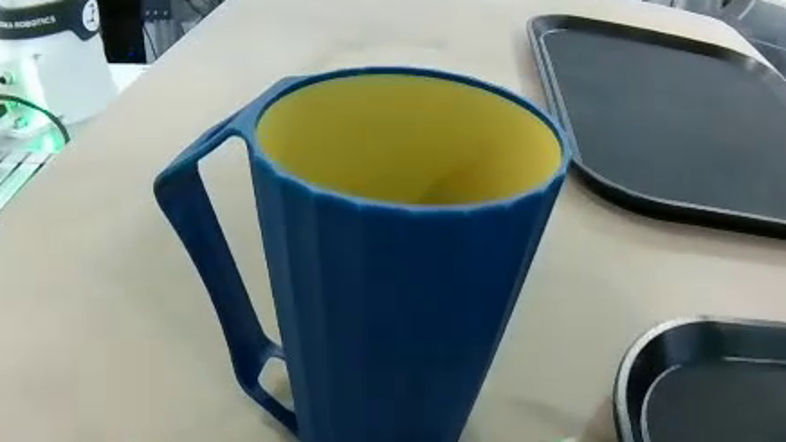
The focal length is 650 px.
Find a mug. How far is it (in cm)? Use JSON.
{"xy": [408, 183], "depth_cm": 20.3}
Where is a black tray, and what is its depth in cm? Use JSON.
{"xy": [687, 128], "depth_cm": 43.6}
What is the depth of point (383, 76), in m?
0.183
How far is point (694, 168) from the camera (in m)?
0.389
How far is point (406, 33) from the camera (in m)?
0.562
